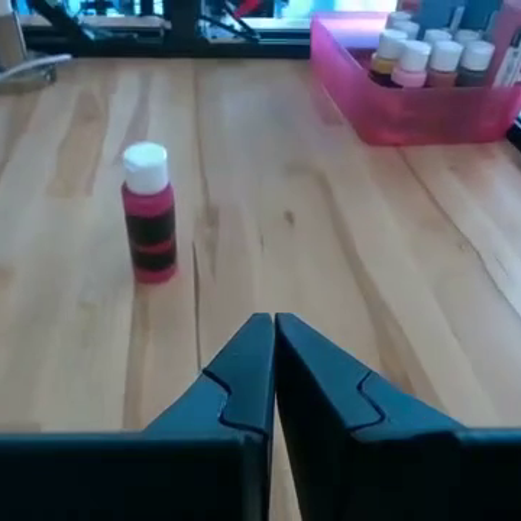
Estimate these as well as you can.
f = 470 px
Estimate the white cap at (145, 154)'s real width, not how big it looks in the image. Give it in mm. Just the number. 25
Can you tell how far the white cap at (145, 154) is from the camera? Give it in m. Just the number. 0.288
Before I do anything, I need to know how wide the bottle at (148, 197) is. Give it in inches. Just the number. 1.2
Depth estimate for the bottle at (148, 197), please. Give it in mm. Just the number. 292
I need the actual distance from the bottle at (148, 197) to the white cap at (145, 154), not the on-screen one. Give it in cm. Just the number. 2.6
